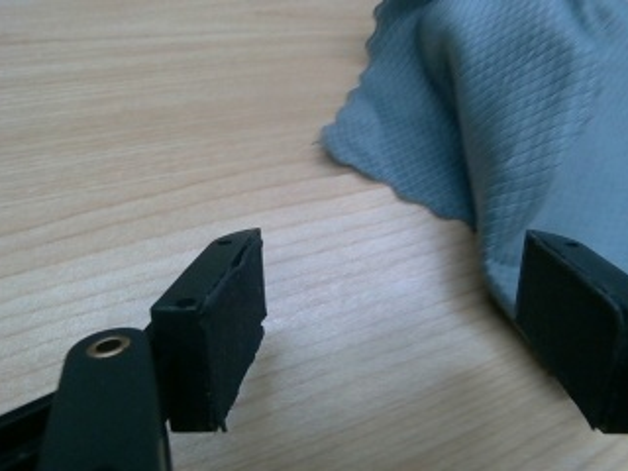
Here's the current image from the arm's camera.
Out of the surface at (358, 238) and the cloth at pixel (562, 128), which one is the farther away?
the surface at (358, 238)
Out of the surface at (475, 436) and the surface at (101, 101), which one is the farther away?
the surface at (101, 101)
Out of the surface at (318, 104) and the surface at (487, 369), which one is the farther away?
the surface at (318, 104)
